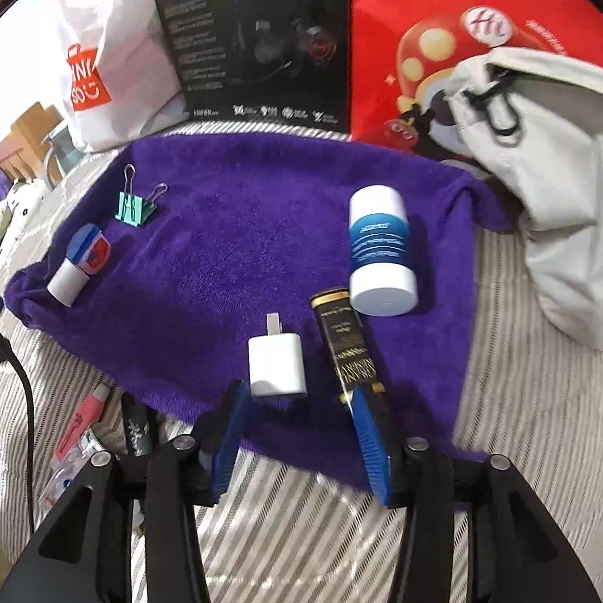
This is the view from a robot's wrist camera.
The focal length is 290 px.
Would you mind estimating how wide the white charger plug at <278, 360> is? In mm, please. About 25 mm
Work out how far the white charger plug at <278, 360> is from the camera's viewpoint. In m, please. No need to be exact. About 0.13 m
